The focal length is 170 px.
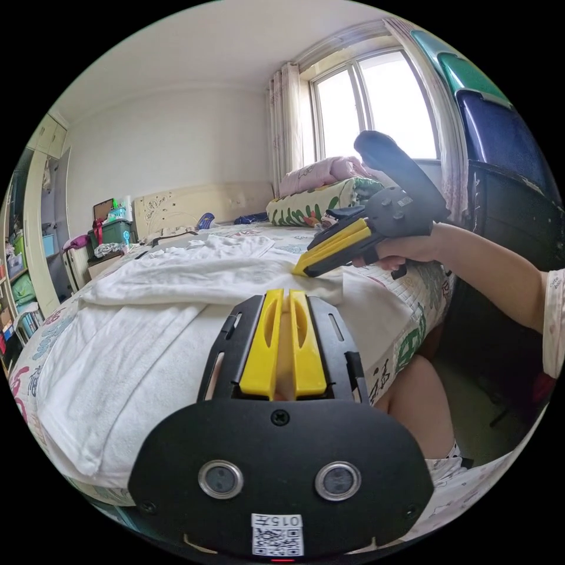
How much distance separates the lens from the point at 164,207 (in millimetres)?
1969

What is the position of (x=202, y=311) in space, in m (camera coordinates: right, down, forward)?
(-0.121, 0.033, 0.223)

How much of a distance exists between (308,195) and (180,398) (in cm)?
142.4

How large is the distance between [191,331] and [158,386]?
82 mm

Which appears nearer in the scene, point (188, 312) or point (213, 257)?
point (188, 312)

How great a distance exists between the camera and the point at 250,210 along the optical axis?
2733 millimetres

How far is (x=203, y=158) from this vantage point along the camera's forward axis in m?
2.030

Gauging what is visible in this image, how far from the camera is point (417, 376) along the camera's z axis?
1.081 ft

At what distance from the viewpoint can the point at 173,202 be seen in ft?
6.633

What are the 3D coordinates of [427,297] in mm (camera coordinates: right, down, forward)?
(391, 23, 356)

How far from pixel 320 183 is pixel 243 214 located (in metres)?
1.846

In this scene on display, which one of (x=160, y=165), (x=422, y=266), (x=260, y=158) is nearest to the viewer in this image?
(x=422, y=266)

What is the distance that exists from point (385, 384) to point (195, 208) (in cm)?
295.7

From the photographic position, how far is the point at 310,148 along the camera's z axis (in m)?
1.921

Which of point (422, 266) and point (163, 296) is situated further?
point (422, 266)

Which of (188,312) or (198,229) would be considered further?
(198,229)

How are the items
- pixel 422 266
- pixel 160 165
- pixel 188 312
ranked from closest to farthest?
pixel 188 312 → pixel 422 266 → pixel 160 165

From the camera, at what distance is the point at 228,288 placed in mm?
246

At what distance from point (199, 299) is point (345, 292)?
0.751 ft

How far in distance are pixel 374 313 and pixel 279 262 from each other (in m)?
0.194

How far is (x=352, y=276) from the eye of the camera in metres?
0.307

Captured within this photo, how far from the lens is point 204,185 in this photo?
221.0 centimetres

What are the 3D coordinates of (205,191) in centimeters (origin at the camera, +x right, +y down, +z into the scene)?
(-131.1, -159.6, 225.1)
